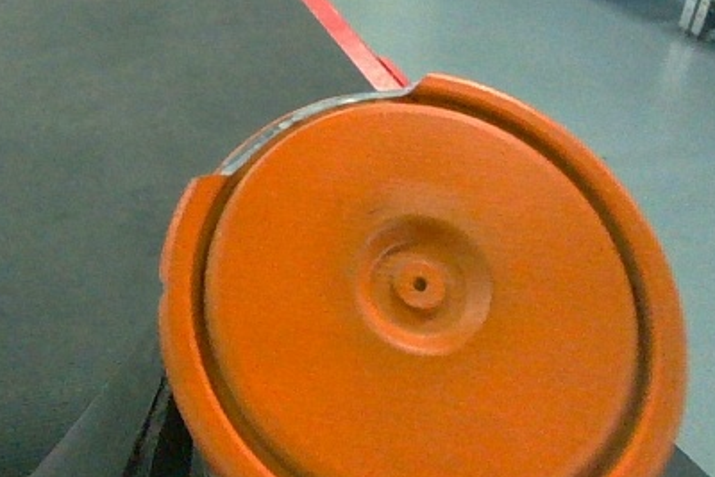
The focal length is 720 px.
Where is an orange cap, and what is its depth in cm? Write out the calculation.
Position in the image: (422, 318)
Opposite edges: (161, 322), (681, 322)
Size in the image = 681 - 161 = 520 px
Real size ≈ 4.9 cm
Depth = focal length × real size / size in the image = 720 × 4.9 / 520 = 6.8 cm
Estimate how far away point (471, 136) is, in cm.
6.8
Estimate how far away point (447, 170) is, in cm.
6.8
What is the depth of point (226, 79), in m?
0.682
